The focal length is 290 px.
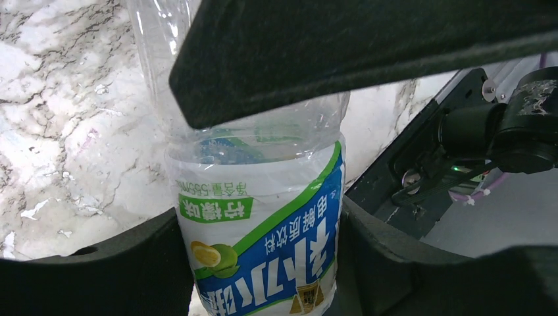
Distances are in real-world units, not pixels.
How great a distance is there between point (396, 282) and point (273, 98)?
4.8cm

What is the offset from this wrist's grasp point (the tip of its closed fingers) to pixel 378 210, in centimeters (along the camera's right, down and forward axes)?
(11.8, 3.8, 17.9)

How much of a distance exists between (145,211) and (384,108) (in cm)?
26.5

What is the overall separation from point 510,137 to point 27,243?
0.40m

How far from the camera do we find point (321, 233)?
3.81 inches

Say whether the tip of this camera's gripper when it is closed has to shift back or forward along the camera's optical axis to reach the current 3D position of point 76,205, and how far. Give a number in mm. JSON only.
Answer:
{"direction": "forward", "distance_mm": 61}

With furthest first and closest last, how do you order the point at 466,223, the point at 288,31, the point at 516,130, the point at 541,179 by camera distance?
1. the point at 541,179
2. the point at 466,223
3. the point at 516,130
4. the point at 288,31

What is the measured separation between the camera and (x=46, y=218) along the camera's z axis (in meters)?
0.20

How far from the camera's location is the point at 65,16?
0.20 meters

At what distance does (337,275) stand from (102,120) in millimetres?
199

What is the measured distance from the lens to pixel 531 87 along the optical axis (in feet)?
0.85

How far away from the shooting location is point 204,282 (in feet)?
0.33

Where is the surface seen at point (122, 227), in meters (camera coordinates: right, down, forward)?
(-0.126, 0.052, 0.224)

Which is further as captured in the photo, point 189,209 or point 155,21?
point 155,21

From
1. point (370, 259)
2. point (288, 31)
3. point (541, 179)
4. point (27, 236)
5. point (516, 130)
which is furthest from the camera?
point (541, 179)

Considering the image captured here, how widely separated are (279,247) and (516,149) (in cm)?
26.8

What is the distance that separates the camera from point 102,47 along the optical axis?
0.689 feet

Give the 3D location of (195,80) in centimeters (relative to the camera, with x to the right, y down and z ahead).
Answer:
(-1.6, -1.5, 5.4)

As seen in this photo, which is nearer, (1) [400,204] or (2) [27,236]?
(2) [27,236]

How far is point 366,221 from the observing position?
0.328 ft

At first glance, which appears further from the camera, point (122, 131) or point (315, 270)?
point (122, 131)

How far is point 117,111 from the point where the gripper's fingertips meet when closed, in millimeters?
148

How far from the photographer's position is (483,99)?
378mm

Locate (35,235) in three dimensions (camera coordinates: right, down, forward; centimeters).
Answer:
(-17.5, 5.2, 20.1)

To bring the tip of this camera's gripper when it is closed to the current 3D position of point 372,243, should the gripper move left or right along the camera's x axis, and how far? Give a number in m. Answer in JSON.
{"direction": "right", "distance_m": 0.033}

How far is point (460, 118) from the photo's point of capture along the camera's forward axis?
0.32m

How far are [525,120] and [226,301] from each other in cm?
28.7
